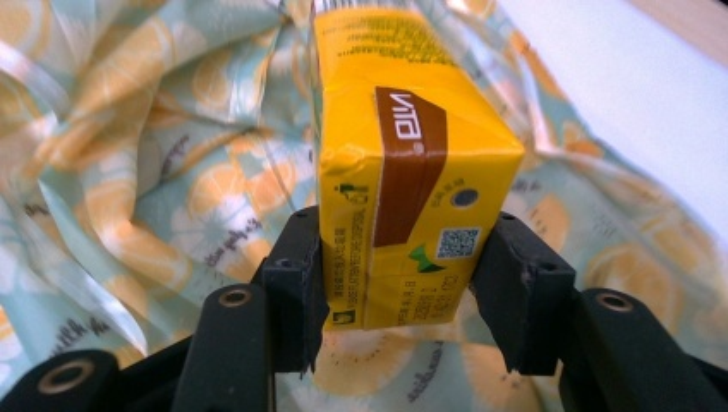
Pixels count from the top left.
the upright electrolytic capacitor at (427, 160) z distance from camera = not in this picture
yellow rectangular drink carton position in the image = (404, 163)
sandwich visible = no
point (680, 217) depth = 167 mm
